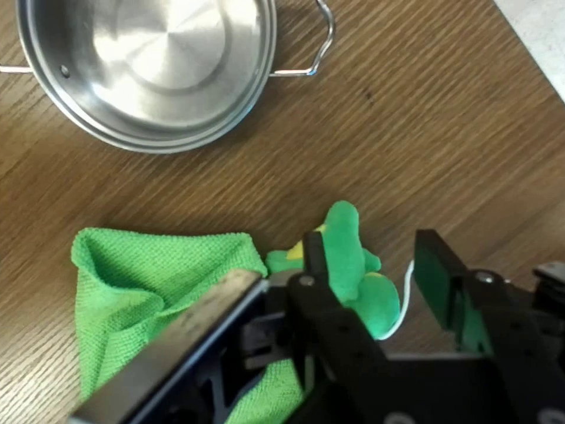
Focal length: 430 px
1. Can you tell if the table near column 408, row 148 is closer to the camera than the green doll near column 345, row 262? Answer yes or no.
no
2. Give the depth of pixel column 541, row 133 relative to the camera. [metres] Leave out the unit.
0.214
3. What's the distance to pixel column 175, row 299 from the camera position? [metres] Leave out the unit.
0.225
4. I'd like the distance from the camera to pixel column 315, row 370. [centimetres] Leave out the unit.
10.1
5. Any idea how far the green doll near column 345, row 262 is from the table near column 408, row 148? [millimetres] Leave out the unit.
73
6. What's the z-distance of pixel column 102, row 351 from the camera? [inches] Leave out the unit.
8.8
